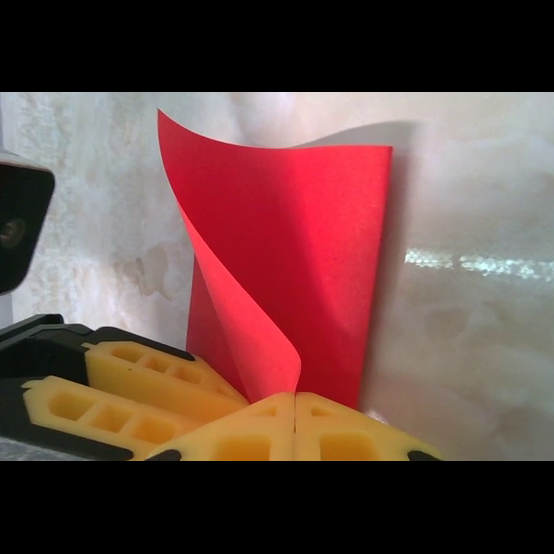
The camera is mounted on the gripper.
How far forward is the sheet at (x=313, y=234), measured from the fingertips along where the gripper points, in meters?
0.028

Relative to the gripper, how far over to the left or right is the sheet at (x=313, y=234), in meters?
right by 0.005

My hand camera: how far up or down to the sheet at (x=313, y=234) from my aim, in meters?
up by 0.038

